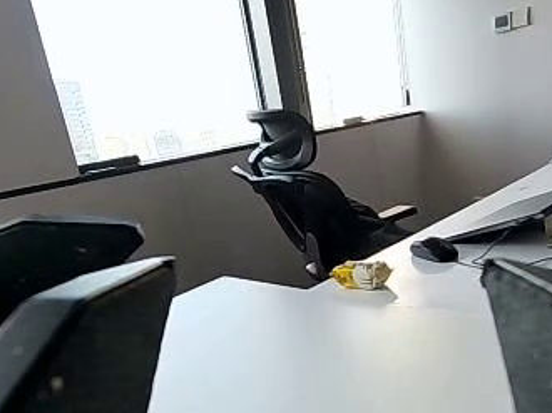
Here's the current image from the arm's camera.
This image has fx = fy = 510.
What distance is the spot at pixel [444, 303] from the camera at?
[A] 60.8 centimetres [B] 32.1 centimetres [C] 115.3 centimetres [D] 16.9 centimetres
A
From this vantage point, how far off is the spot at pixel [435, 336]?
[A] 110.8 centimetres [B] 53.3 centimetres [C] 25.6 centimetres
B
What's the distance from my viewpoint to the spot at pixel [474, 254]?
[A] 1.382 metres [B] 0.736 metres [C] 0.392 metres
B
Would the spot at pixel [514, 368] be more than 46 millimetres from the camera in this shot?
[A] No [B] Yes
B
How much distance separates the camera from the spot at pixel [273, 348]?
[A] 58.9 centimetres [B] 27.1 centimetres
A
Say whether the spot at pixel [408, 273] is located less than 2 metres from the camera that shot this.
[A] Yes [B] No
A
